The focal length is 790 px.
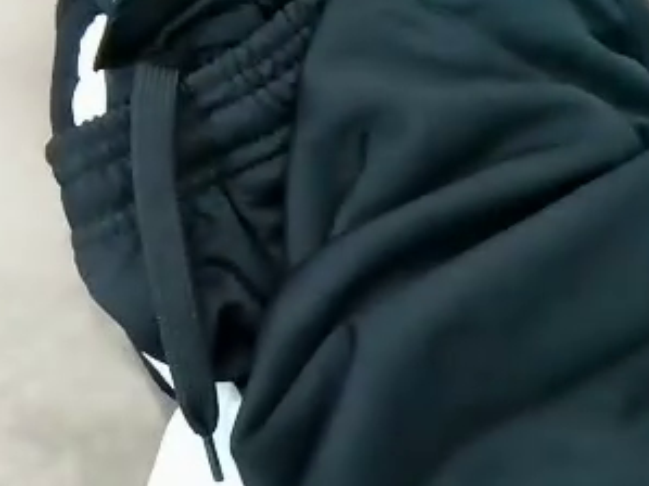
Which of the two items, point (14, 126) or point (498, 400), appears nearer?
point (498, 400)

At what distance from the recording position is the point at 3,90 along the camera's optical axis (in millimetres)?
338

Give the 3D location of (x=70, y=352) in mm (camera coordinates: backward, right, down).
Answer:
(-312, -105, 45)

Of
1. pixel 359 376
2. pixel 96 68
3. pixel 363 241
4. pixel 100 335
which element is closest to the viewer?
pixel 359 376

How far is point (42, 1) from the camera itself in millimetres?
350

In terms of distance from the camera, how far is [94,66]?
0.736 ft

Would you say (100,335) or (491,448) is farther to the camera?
(100,335)

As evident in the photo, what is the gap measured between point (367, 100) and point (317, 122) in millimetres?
14

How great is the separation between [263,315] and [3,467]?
0.16 meters

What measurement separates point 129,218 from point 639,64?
0.15 m

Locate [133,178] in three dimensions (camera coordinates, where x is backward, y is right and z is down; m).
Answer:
(-0.204, -0.050, -0.017)

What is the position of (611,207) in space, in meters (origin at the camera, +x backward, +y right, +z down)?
(-0.186, 0.071, -0.010)

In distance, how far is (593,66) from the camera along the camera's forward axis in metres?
0.20

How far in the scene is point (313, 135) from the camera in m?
0.20

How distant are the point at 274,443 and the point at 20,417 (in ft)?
0.56

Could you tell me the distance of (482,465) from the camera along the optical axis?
7.07 inches

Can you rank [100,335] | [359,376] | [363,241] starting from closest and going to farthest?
[359,376] → [363,241] → [100,335]

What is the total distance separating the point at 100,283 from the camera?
0.21 m

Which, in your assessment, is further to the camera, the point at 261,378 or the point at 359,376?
the point at 261,378

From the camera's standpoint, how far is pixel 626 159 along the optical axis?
0.640 feet

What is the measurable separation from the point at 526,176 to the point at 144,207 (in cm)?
9.8

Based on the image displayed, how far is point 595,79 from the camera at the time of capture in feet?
0.67

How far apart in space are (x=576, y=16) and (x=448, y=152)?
0.06 m
